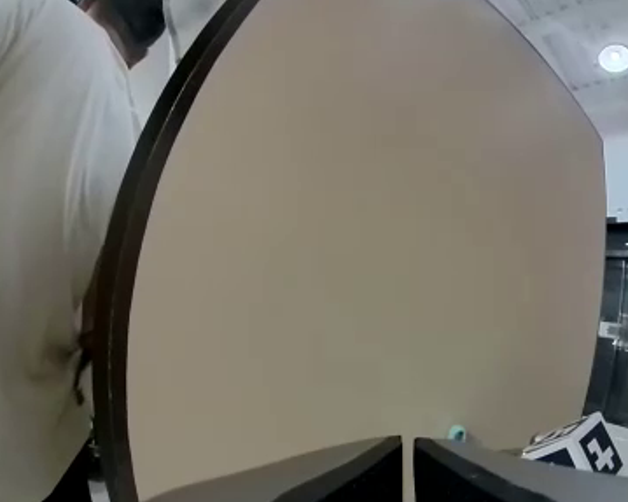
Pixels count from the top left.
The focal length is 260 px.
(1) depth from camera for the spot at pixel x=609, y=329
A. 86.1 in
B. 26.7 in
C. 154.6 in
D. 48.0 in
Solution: A.
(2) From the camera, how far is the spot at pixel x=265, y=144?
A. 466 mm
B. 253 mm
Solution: B.
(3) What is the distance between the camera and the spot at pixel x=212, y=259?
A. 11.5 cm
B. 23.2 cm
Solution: B.
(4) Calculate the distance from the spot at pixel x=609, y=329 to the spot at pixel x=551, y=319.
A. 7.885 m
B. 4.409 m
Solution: B.
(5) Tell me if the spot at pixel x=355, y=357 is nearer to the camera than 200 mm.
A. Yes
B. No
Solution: B.
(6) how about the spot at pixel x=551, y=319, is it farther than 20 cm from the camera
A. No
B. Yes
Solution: B.
